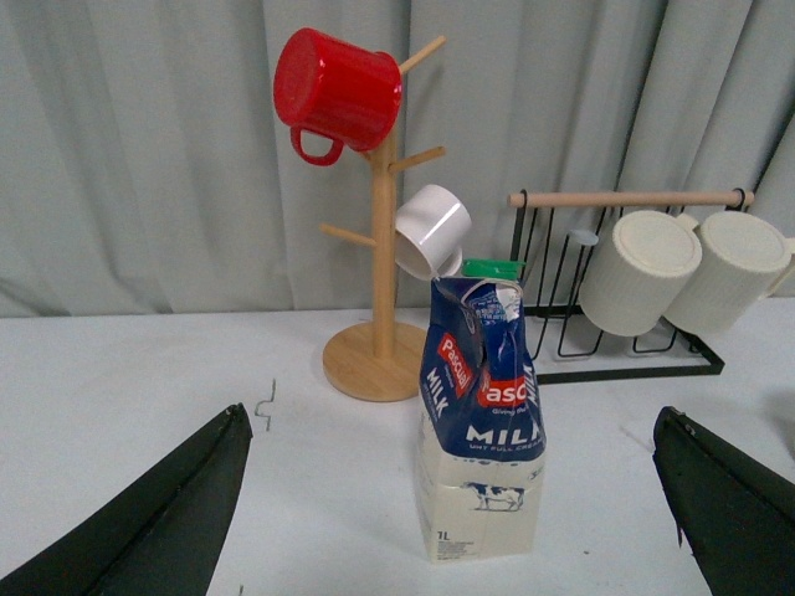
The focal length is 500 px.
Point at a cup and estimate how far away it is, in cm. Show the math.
Pixel: (338, 92)
Opposite edges: (273, 83), (392, 123)
Span in pixels = √((392 − 273)² + (123 − 83)²) = 126 px
Actual span ≈ 9.2 cm
Distance = focal length × actual span / span in pixels = 500 × 9.2 / 126 = 36.5 cm
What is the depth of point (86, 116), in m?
0.463
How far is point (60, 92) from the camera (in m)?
0.447
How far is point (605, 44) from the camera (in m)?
0.449
